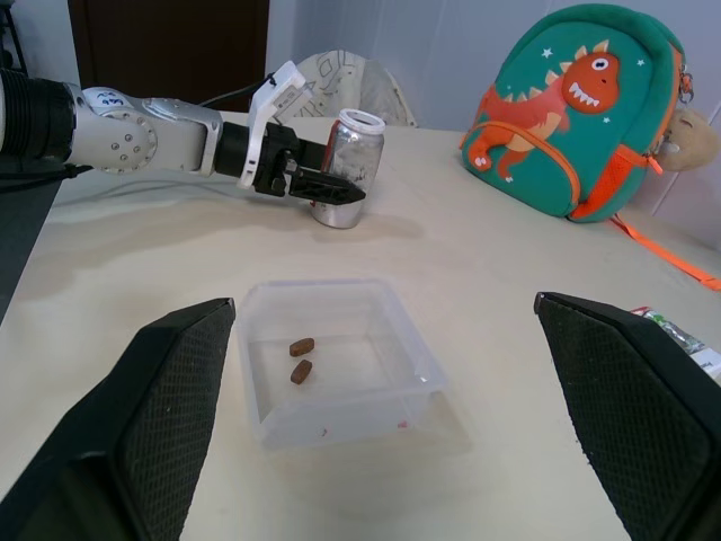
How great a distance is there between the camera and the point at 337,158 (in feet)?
1.41

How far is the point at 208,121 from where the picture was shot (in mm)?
383

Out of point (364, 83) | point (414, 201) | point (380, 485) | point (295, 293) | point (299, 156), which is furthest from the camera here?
point (364, 83)

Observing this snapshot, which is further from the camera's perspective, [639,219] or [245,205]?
[639,219]

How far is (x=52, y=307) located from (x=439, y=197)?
44.0cm

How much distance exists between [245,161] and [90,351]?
0.20 metres

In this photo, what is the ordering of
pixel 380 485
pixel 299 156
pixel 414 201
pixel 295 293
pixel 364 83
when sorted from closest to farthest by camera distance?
pixel 380 485 < pixel 295 293 < pixel 299 156 < pixel 414 201 < pixel 364 83

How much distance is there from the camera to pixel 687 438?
0.06 metres

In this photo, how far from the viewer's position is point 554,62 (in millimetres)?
600

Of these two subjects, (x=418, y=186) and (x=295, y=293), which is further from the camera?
(x=418, y=186)

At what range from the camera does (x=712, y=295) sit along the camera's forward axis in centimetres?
49.2

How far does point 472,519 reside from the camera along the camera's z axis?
8.92 inches

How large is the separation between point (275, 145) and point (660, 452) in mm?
385

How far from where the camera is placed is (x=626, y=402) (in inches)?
2.81

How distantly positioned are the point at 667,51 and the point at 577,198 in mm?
195

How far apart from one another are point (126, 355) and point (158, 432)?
0.01m

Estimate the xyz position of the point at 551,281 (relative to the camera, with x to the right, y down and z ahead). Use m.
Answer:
(0.205, 0.012, 0.453)

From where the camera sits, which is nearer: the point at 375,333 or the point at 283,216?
the point at 375,333

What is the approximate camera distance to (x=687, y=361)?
0.222ft

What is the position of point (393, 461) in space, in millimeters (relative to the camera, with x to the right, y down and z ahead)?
(23, 107, 247)

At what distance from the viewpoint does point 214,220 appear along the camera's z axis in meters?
0.42

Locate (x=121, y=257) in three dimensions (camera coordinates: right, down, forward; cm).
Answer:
(-18.3, -1.0, 35.1)

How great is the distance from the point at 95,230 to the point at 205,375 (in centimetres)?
35.1
